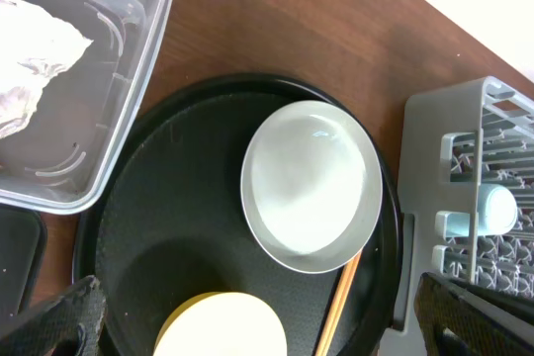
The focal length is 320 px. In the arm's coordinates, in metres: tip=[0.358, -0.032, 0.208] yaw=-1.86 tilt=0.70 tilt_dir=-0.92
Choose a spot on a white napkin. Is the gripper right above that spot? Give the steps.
White napkin: at (5, 49)
Spot straight below the gripper: (154, 234)
Offset right in the picture ≈ -0.110 m
Offset up in the picture ≈ 0.132 m
Picture right, in the arm's axes = (cos(yaw), sin(yaw)) = (cos(-1.86), sin(-1.86)) = (-0.285, -0.958)
Picture up, in the arm's axes = (-sin(yaw), cos(yaw)) = (0.958, -0.285)
Move = offset right × picture right + offset up × picture up = -0.110 × (-0.285, -0.958) + 0.132 × (0.958, -0.285) = (0.158, 0.068) m
Goal = tip + move = (0.358, -0.032) + (0.158, 0.068) = (0.516, 0.036) m
Distance to move = √(0.158² + 0.068²) = 0.172 m
Lined up (within 0.02 m)? 0.172 ≥ 0.02, so no
